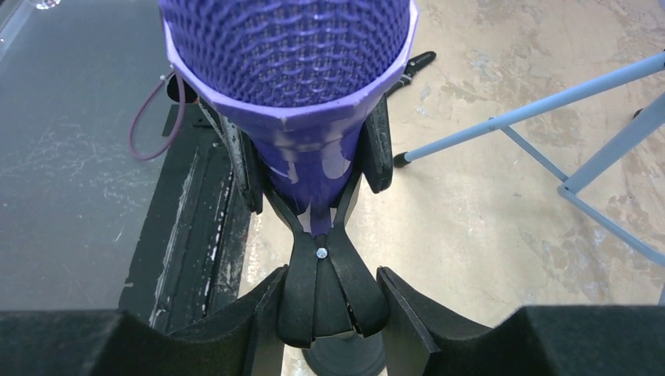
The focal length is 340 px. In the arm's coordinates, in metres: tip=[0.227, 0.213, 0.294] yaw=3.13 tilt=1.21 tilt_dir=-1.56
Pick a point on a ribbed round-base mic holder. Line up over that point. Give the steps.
Ribbed round-base mic holder: pixel (343, 356)
Spot straight below the gripper: (333, 275)
Offset right in the image: about -0.008 m (measured in the arm's xy plane; from this camera angle, the point appears right of the landing spot)
Offset up in the image: about -0.023 m
Image right, in the arm's axes = (cos(yaw), sin(yaw)) = (cos(3.13), sin(3.13)) = (-1.000, 0.012)
Image up, in the arm's axes = (-sin(yaw), cos(yaw)) = (-0.012, -1.000)
Move = offset right * image right + offset up * image up = -0.008 * (-1.000, 0.012) + (-0.023) * (-0.012, -1.000) = (0.008, 0.023) m
Target = tip + move = (0.227, 0.213) + (0.008, 0.023) = (0.235, 0.236) m
Length of the move = sqrt(0.008^2 + 0.023^2) = 0.024 m
Already lined up (within 0.02 m)? 0.024 >= 0.02, so no
